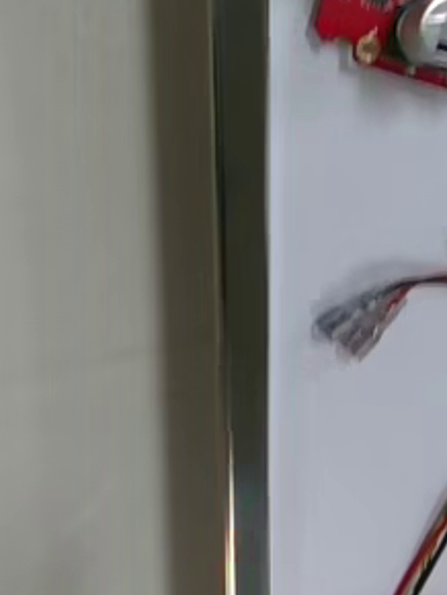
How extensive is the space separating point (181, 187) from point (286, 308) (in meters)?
0.047

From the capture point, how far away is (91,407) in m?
0.212

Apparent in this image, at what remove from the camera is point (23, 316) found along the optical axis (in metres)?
0.197

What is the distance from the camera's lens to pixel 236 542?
8.83 inches

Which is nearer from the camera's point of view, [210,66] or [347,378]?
[210,66]

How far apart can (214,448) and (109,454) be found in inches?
1.21

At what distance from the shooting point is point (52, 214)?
0.192 meters

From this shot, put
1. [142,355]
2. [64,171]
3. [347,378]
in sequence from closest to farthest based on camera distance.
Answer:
1. [64,171]
2. [142,355]
3. [347,378]

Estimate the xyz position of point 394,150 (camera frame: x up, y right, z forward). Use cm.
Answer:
(3.9, 4.6, 22.3)

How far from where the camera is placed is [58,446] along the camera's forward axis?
211 mm

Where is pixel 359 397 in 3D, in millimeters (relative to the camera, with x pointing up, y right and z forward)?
(-29, 40, 245)

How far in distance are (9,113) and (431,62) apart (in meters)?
0.105

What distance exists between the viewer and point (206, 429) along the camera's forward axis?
8.97 inches

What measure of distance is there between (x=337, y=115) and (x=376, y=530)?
132 millimetres

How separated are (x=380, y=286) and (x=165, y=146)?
7.6 centimetres

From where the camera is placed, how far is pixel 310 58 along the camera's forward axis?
20.6 centimetres

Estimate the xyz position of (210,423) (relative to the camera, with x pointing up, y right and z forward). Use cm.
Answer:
(-3.5, -0.4, 22.8)

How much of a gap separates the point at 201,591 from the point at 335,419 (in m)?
0.066

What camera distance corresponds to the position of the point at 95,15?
0.183 meters

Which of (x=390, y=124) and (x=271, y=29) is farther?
(x=390, y=124)

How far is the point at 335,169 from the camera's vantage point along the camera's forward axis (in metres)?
0.218

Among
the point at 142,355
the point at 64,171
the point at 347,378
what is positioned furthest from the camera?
the point at 347,378

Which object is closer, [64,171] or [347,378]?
[64,171]
